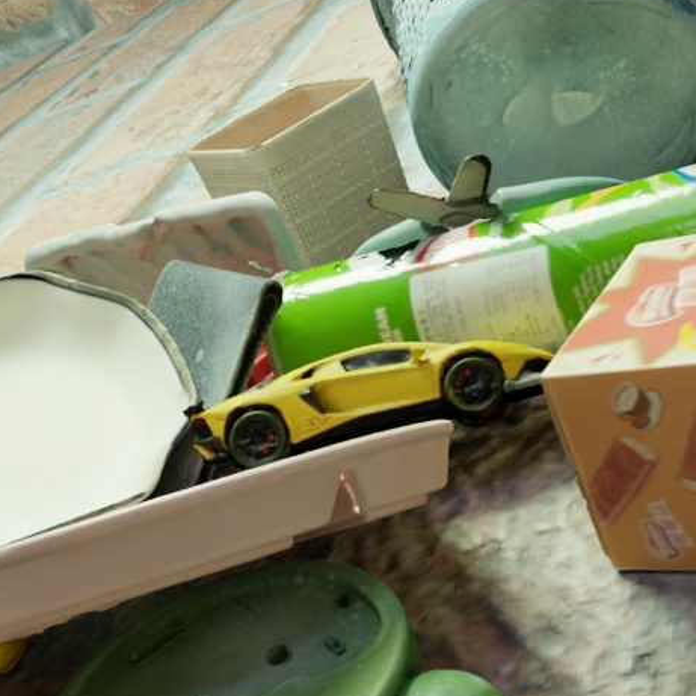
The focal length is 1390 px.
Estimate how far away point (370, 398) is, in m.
0.546
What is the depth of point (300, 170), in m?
0.746
